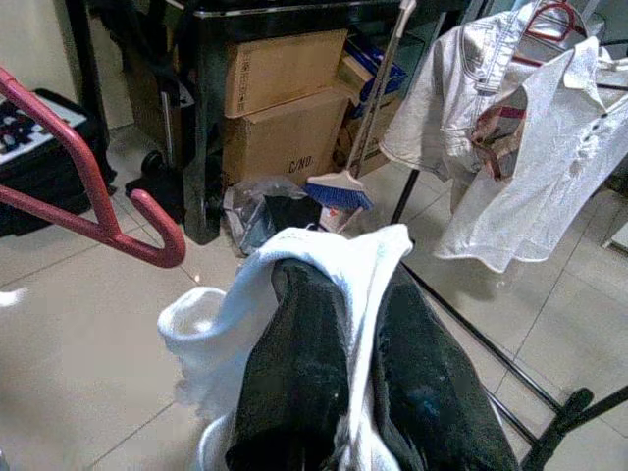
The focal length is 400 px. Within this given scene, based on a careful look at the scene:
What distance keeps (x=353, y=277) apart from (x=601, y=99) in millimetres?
843

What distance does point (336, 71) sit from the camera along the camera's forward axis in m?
1.347

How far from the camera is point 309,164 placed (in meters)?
1.366

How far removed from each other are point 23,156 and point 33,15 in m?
0.487

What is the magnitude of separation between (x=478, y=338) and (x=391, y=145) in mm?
623

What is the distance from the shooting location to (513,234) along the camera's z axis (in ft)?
2.895

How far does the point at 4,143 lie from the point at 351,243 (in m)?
1.416

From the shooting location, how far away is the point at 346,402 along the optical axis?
0.182 feet

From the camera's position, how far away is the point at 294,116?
118.4 centimetres

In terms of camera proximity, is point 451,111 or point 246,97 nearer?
point 451,111

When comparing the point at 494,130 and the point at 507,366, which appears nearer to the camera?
the point at 494,130

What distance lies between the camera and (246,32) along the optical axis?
3.088 ft

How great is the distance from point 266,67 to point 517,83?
624mm

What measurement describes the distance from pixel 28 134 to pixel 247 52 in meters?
0.740

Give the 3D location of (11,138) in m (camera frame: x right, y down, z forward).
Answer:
(-0.895, -0.269, 1.162)

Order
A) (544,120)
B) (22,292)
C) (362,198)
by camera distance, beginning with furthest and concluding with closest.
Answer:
(362,198), (22,292), (544,120)

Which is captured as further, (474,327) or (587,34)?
(474,327)

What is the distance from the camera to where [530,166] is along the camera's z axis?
78.2 centimetres

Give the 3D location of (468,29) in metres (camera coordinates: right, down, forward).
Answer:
(0.305, -0.393, 0.769)

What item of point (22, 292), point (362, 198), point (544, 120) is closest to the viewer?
point (544, 120)

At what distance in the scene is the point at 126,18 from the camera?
911mm

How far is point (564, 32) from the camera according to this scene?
0.753m

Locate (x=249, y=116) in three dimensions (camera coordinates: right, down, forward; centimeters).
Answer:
(-18.1, -32.2, 111.4)
